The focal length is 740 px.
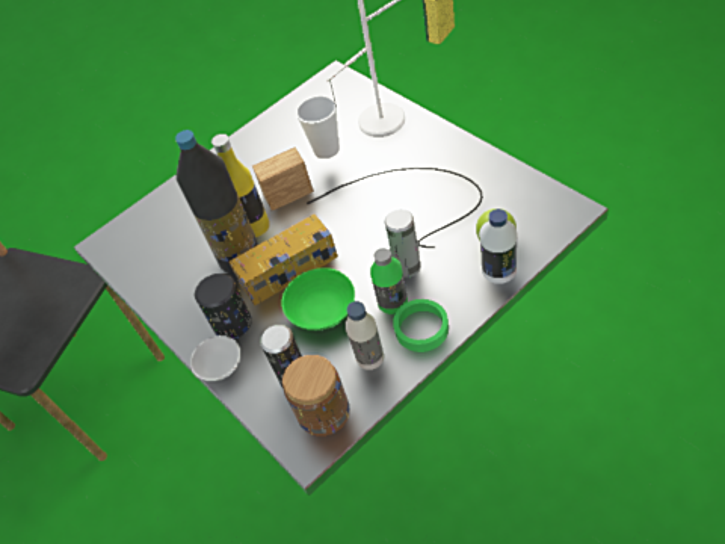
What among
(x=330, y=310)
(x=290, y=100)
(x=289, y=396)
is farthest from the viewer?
(x=290, y=100)

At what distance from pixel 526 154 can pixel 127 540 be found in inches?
75.64

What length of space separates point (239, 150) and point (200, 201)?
41.0 centimetres

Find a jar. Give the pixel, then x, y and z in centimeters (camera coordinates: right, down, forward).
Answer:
[316, 395], at (-6.9, 18.4, 110.9)

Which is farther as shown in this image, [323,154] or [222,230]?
[323,154]

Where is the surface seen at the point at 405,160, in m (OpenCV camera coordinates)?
(0.089, -0.230, 1.561)

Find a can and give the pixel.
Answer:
(404,241)

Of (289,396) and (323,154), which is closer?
(289,396)

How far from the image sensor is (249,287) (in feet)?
4.423

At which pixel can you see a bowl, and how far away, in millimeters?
[215,358], 1321 millimeters

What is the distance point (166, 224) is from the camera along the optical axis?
1560mm

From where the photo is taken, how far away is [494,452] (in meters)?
2.120

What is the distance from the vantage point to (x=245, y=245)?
1.400 metres

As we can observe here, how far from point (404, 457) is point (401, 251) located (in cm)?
102.6

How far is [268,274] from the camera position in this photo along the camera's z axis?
1.351 meters

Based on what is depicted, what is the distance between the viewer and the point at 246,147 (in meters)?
1.671

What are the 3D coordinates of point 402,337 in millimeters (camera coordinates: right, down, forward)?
(68, 111, 1261)

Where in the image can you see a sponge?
[438, 12]

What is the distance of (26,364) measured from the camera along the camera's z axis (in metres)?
2.005

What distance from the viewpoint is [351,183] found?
154.2 centimetres

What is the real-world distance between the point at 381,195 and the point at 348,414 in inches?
19.64
